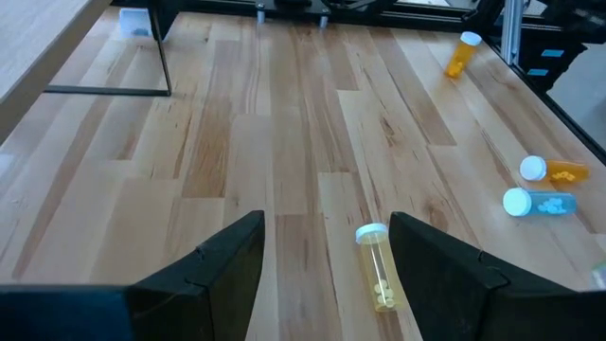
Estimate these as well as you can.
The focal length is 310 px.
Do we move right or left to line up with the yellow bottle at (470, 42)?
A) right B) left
A
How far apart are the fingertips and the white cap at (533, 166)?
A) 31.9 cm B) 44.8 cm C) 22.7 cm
A
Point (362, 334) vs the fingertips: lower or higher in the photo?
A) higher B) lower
B
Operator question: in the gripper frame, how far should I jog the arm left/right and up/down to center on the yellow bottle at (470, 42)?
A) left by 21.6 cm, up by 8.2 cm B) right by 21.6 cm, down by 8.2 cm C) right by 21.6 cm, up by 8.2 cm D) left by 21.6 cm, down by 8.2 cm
C
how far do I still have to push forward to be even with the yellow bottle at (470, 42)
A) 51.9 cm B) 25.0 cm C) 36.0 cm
C
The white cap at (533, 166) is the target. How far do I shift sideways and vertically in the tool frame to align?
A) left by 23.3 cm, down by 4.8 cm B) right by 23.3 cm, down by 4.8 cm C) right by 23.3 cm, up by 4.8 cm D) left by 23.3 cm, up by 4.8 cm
B
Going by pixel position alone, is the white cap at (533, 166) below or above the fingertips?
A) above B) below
A
